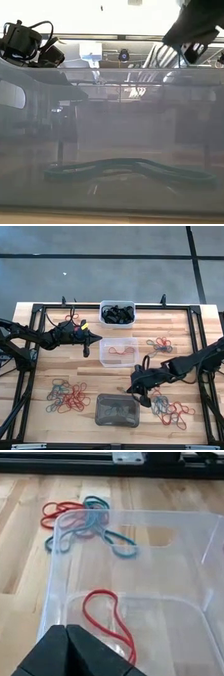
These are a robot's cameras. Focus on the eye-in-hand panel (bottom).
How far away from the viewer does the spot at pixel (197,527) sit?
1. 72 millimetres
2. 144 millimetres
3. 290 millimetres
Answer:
3
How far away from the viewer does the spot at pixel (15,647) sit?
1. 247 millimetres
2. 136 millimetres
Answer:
1
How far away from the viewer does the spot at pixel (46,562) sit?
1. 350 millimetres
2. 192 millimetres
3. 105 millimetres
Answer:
1
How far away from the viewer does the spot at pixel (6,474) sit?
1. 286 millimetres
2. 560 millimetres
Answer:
2
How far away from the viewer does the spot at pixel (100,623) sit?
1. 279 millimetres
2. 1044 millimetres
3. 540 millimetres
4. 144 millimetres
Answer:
1
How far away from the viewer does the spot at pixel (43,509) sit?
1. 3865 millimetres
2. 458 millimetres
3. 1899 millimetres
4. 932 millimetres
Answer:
2
